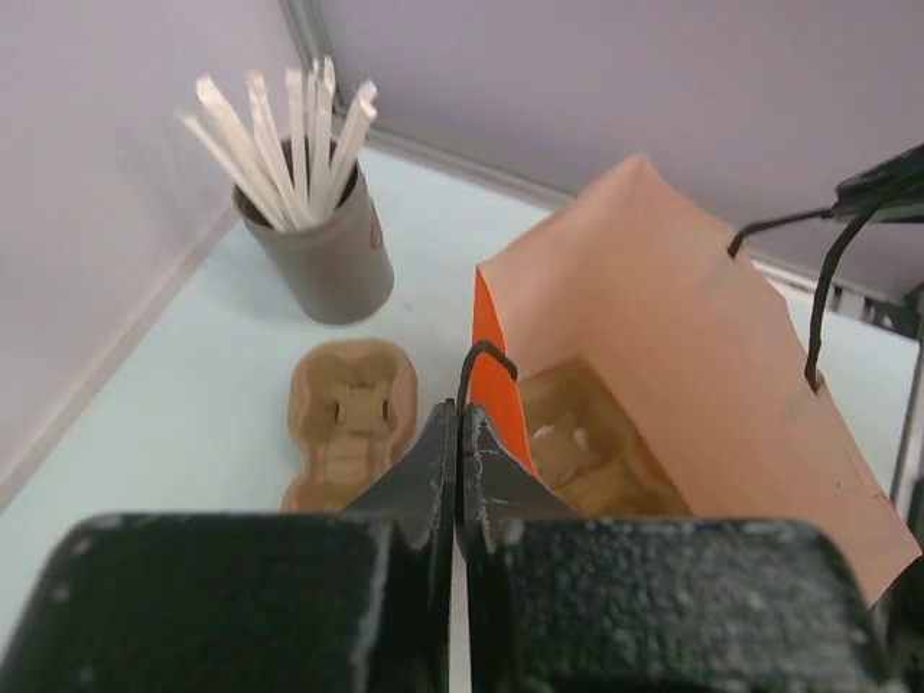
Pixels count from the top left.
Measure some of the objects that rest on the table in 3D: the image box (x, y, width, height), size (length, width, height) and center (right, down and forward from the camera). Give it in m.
- gray cup: [232, 163, 162, 162], [0.105, 0.053, 0.145], [-0.120, -0.074, 0.524] m

